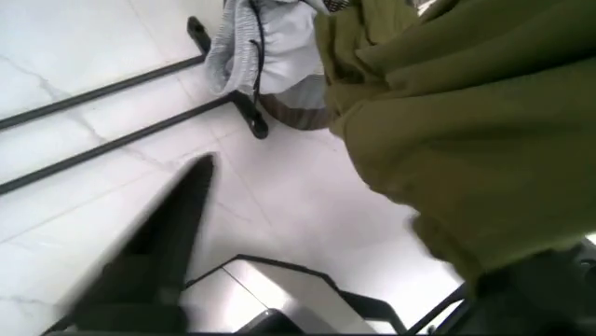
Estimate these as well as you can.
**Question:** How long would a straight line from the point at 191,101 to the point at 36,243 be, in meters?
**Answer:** approx. 0.459 meters

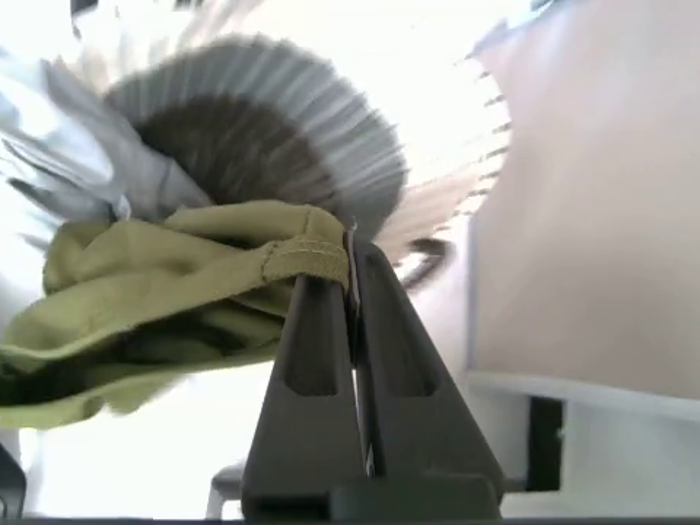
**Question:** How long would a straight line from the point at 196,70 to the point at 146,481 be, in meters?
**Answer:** approx. 0.650 meters

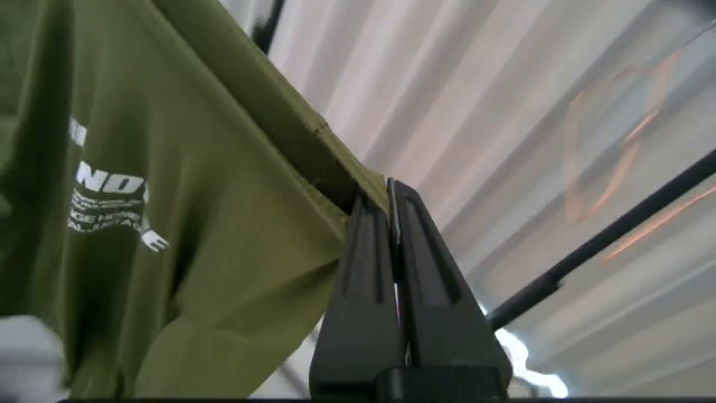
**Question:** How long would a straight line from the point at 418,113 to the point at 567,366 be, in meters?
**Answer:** approx. 1.114 meters

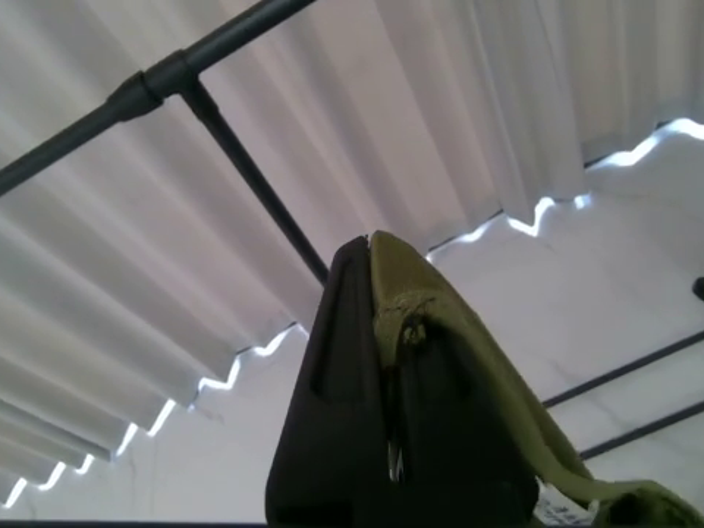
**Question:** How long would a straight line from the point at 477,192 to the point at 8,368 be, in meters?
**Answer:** approx. 1.577 meters

